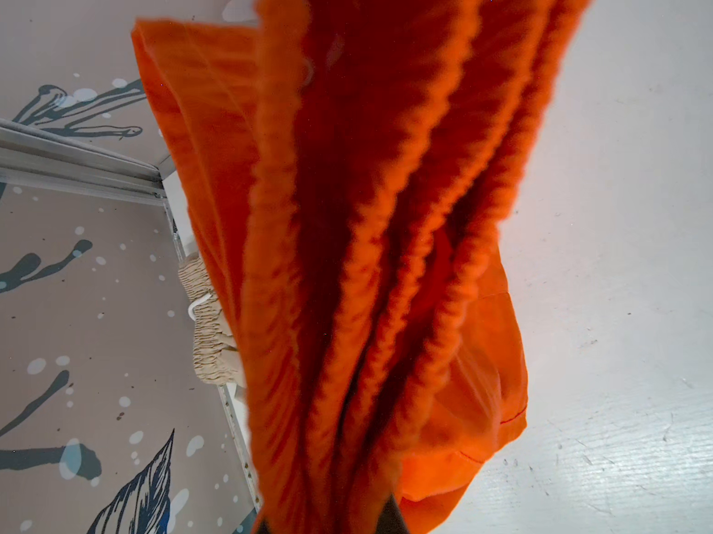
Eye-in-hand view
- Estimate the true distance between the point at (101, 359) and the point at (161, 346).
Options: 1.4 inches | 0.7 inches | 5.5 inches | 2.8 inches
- 2.8 inches
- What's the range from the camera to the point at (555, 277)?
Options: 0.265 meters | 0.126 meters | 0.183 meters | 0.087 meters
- 0.265 meters
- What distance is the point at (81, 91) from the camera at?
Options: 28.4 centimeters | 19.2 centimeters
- 28.4 centimeters
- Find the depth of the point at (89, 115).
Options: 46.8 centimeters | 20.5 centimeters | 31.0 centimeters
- 31.0 centimeters
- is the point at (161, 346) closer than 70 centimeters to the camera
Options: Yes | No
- Yes
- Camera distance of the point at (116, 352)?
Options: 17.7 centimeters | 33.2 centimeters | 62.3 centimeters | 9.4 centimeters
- 33.2 centimeters
